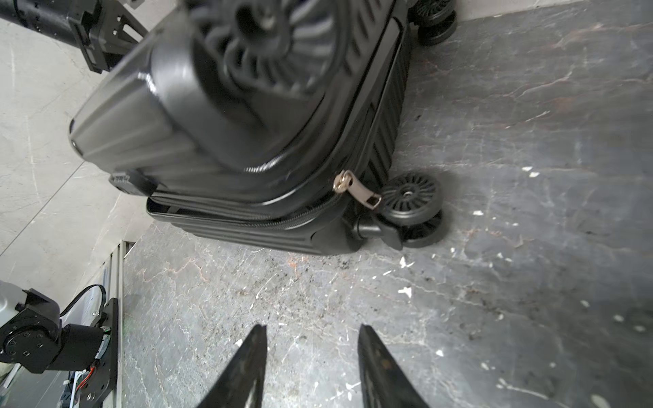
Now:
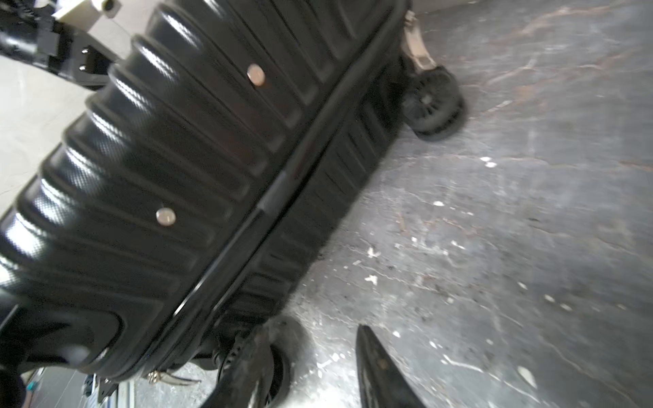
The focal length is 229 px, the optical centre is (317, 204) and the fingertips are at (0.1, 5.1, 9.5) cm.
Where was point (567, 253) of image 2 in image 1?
[633, 269]
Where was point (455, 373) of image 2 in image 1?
[515, 399]
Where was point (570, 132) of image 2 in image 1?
[620, 144]
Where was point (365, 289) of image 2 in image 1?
[399, 302]
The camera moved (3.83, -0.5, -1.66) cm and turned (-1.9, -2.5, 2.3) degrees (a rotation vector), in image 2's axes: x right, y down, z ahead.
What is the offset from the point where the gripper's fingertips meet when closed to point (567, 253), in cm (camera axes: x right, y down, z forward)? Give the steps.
Match in image 1: (633, 269)
Lens distortion: small
Corrected for the turn = (633, 269) rotated by (1.9, 2.5, -2.3) degrees = (663, 251)
Parallax in x = 663 - 567 = 96 px
Pixels from centre = 663 - 317 = 346 px
Depth = (focal length * move right - pixels from centre * move ahead) / parallax = (229 * 3.83 - 346 * (-1.66)) / 96 = (877.07 - (-574.36)) / 96 = 1451.43 / 96 = 15.1 cm
Right of the camera ~ 16.5 cm
Down from the camera ~ 3.0 cm
Offset = (right, down, depth) - fingertips = (16.5, 3.0, 15.1) - (0.1, 5.1, 9.5) = (16.4, -2.1, 5.6) cm
If I closed now, would that point be between the fingertips? no
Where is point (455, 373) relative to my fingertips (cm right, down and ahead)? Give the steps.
Match in image 1: (515, 399)
Lens distortion: small
Corrected for the turn = (515, 399) rotated by (1.9, 2.5, -2.3) degrees = (535, 385)
Parallax in x = 535 - 455 = 80 px
Pixels from centre = 535 - 317 = 218 px
Depth = (focal length * move right - pixels from centre * move ahead) / parallax = (229 * 3.83 - 218 * (-1.66)) / 80 = (877.07 - (-361.88)) / 80 = 1238.95 / 80 = 15.5 cm
Right of the camera ~ 9.4 cm
Down from the camera ~ 10.7 cm
Offset = (right, down, depth) - fingertips = (9.4, 10.7, 15.5) - (0.1, 5.1, 9.5) = (9.3, 5.6, 6.0) cm
If I closed now, would that point be between the fingertips? no
